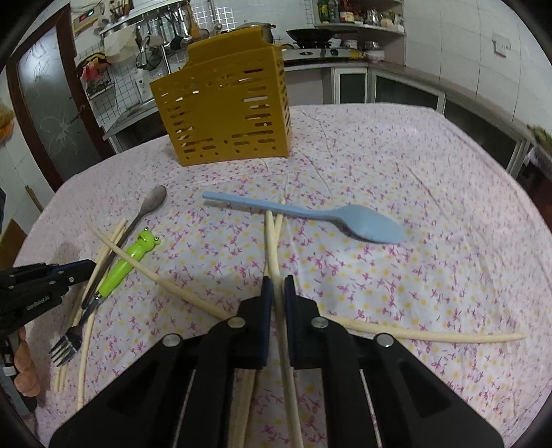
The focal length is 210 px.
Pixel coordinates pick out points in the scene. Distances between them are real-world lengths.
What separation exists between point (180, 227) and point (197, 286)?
0.068 metres

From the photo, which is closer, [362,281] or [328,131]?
[362,281]

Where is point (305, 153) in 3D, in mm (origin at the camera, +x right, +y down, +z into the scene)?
(34, -86, 237)

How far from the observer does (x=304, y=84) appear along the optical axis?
3.188 ft

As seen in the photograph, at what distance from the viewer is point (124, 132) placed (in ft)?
2.313

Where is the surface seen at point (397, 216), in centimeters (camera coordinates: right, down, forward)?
(10.1, -0.8, 15.7)

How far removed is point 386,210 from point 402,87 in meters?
1.252

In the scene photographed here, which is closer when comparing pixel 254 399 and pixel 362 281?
pixel 254 399

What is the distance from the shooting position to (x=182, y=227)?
0.602ft

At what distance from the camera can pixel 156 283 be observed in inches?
5.76

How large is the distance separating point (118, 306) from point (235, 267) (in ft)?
0.370

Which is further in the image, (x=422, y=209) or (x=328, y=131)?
(x=328, y=131)

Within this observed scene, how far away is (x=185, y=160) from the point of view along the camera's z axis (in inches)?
10.17

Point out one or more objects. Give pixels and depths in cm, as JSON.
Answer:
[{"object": "blue plastic spoon", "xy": [345, 220], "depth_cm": 15.5}, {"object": "pale chopstick", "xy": [272, 241], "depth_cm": 15.6}, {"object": "yellow slotted utensil caddy", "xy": [224, 106], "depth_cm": 19.8}]

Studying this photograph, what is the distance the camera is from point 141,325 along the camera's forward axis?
122 mm

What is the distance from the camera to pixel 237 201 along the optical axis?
7.25 inches

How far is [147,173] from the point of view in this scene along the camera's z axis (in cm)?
27.4

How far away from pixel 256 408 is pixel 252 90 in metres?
0.257
